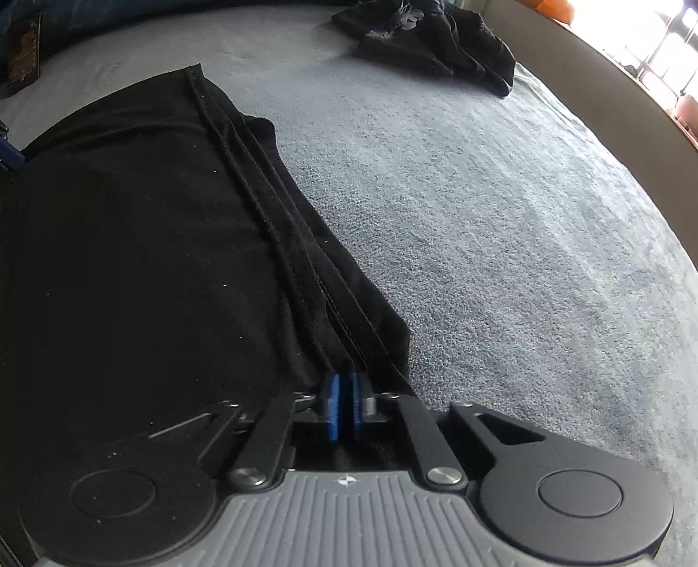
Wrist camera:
Between the spot at pixel (212, 317) and the spot at pixel (488, 242), what's closest to the camera? Reply in plain English. It looks like the spot at pixel (212, 317) is nearer.
Is the spot at pixel (533, 227) nearer the camera than the spot at pixel (530, 83) is? (yes/no) Yes
I'd like to know the distance between the spot at pixel (533, 227) and the spot at pixel (455, 32). Give it in meters. Reply in plain English. ~0.299 m
Let me know whether the spot at pixel (455, 32) is farther from the camera than 0.5 m. (yes/no) No
Which one is more distant from the lens: the spot at pixel (268, 221) or the spot at pixel (273, 385)? Reply in plain English. I think the spot at pixel (268, 221).
